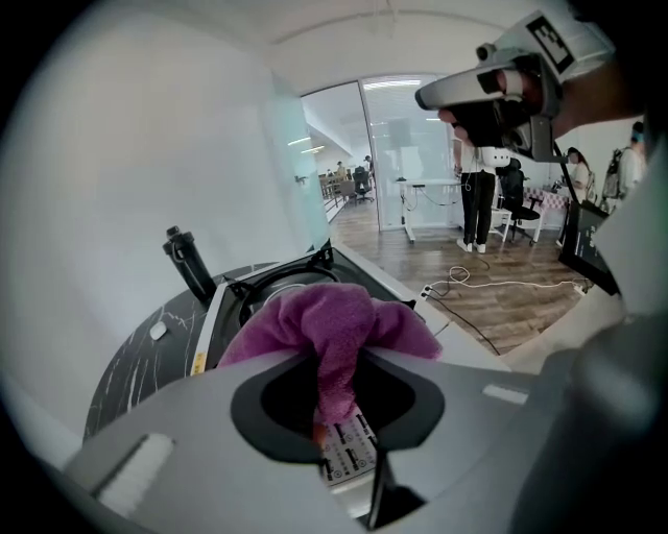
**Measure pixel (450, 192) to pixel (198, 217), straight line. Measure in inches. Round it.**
I'd say 112 in.

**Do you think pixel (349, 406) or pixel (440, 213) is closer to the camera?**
pixel (349, 406)

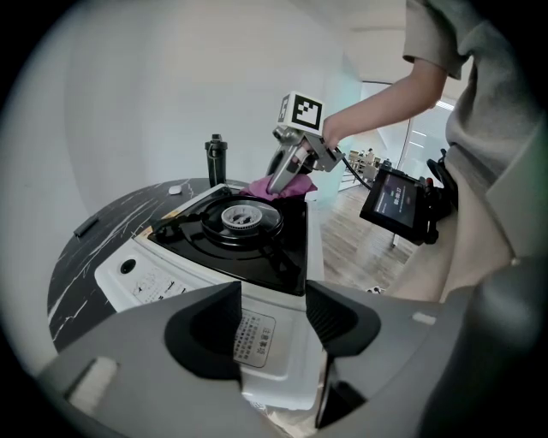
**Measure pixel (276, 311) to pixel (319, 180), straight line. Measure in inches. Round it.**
I'd say 81 in.

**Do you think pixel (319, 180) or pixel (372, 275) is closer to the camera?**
pixel (372, 275)

